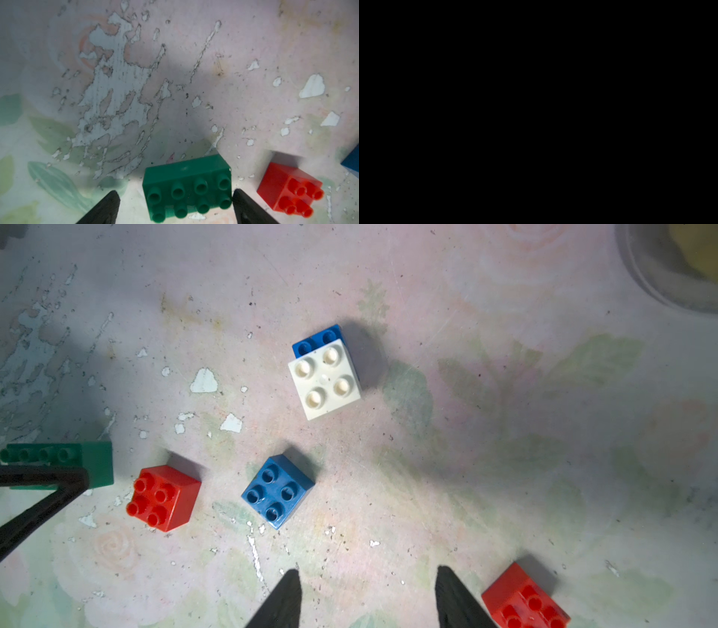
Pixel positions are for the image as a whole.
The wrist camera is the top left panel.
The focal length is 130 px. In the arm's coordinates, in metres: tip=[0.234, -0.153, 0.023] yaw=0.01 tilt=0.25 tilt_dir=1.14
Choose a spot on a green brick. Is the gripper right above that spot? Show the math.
Green brick: at (187, 184)
Going straight down, the gripper lands at: (175, 191)
Error right in the picture ≈ 0.007 m
Error up in the picture ≈ 0.012 m
Picture right, in the arm's axes = (cos(yaw), sin(yaw)) = (cos(0.01), sin(0.01)) = (1.000, 0.010)
Picture up, in the arm's axes = (-sin(yaw), cos(yaw)) = (-0.010, 1.000)
Move = error right × picture right + error up × picture up = 0.007 × (1.000, 0.010) + 0.012 × (-0.010, 1.000) = (0.007, 0.012) m
Target = tip + move = (0.234, -0.153) + (0.007, 0.012) = (0.241, -0.141) m
Length of the move = √(0.007² + 0.012²) = 0.014 m
Lined up (within 0.02 m)? 0.014 < 0.02, so yes
